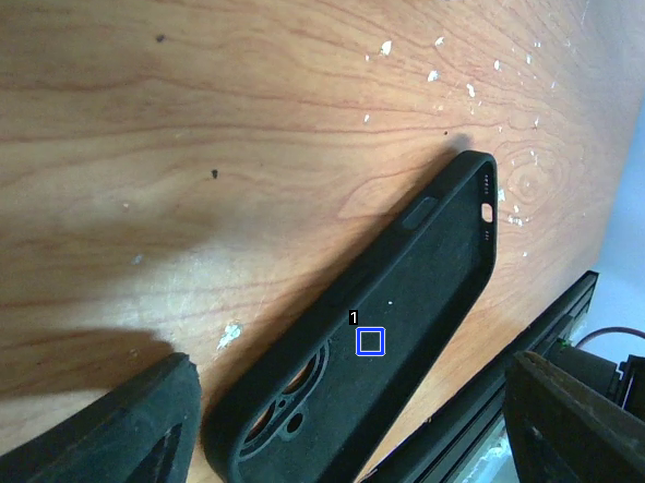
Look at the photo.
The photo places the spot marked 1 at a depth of 15.7cm.
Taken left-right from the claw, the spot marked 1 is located 0.7cm to the right.
